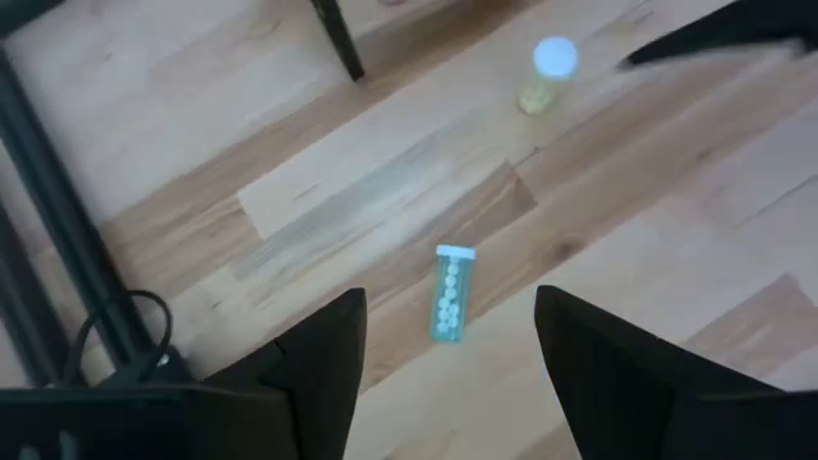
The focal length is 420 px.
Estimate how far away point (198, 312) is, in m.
0.303
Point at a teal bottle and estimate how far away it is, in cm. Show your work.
Position in the image: (450, 293)
Opposite edges: (448, 341), (456, 246)
Size in the image = sqrt((456 - 448)^2 + (341 - 246)^2) = 95 px
Real size ≈ 6.5 cm
Distance from the camera = focal length * real size / size in the image = 420 * 6.5 / 95 = 28.7 cm
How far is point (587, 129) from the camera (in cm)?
30.7
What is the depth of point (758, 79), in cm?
30.5
